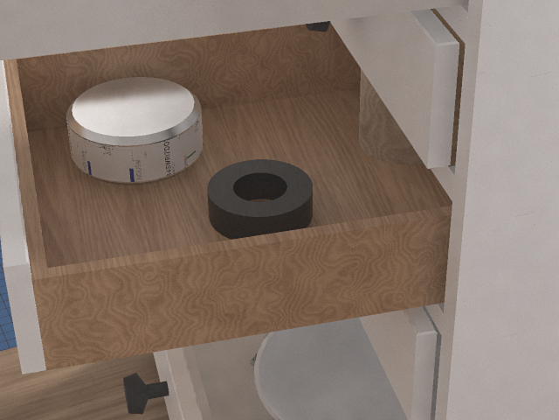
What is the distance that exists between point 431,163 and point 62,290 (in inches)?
7.56

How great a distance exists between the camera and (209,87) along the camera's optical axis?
81.8 centimetres

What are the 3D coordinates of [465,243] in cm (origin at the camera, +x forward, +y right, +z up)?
(59.9, 9.3, -1.7)

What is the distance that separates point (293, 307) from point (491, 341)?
10.8 centimetres

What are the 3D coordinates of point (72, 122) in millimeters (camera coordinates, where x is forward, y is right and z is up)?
(747, -129, 55)

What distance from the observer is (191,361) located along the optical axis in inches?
31.16

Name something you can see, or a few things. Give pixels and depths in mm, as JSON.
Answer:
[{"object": "can", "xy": [134, 130], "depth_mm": 734}]

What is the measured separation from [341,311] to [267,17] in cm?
17.8

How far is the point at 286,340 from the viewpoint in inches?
33.55

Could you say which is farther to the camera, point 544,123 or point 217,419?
point 217,419

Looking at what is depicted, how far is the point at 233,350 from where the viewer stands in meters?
0.883

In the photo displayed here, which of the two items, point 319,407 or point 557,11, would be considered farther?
point 319,407

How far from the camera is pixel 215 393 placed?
0.846 meters

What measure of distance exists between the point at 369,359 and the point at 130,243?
24.5 cm

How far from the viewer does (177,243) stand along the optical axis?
695 mm

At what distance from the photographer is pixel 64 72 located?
30.93 inches

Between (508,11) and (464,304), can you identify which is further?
(464,304)

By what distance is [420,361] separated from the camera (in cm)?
66.9
